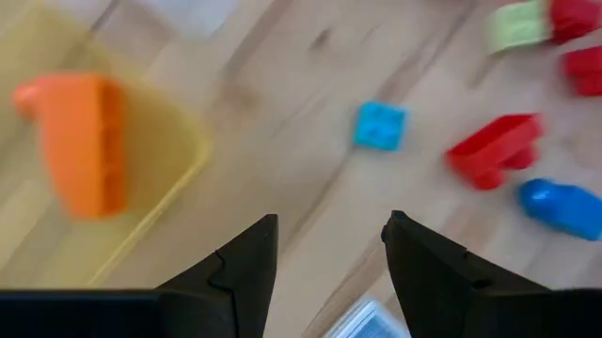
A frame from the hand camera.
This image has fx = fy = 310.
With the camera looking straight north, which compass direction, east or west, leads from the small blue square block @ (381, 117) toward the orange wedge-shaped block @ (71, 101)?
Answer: West
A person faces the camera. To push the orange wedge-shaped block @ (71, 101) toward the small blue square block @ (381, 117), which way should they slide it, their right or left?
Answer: Left
